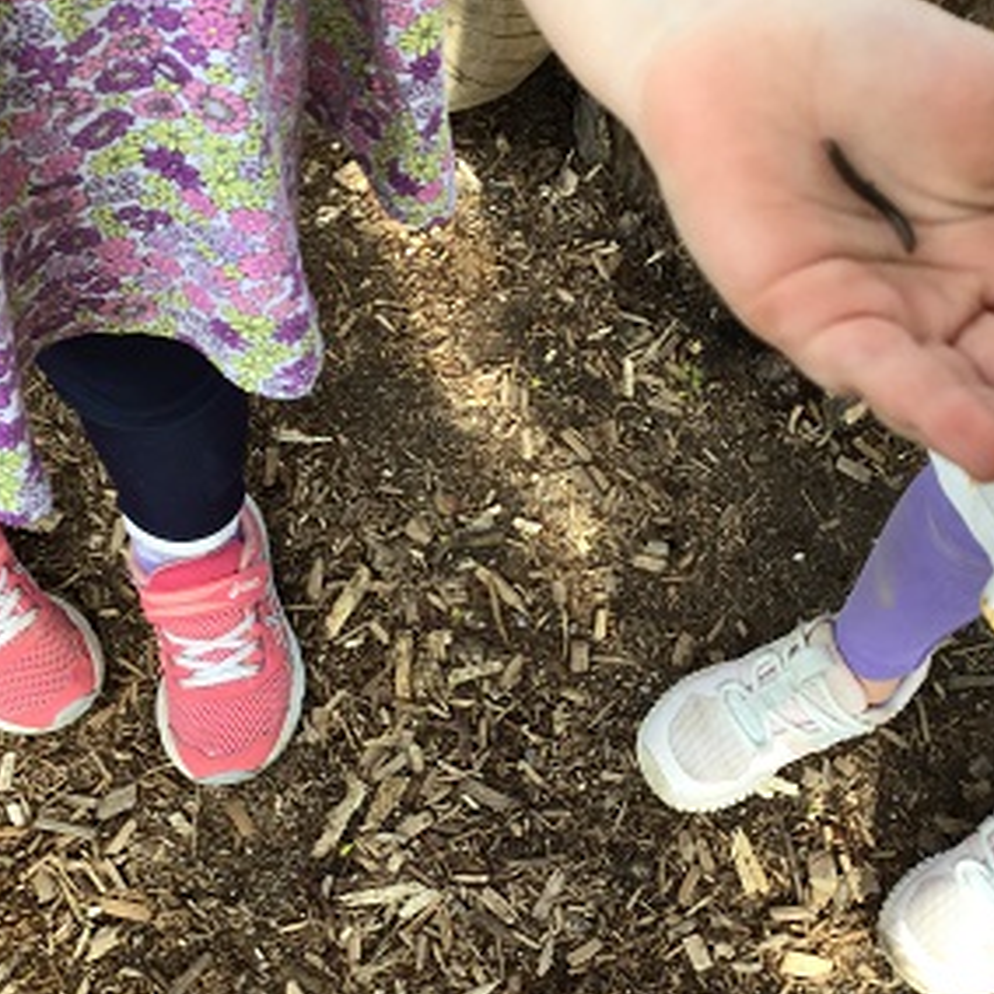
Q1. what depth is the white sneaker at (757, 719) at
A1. 51.6in.

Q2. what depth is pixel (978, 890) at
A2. 50.2in.

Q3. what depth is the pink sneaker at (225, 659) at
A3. 50.4in.

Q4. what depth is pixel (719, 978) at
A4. 51.5in.

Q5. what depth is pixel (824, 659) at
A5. 51.2in.

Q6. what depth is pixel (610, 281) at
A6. 58.3in.

